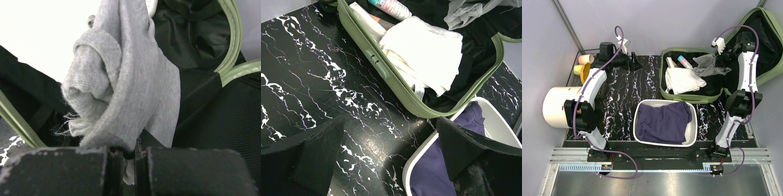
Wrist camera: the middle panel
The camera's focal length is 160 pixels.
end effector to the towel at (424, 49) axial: 11.9 inches
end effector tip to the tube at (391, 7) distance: 16.8 inches
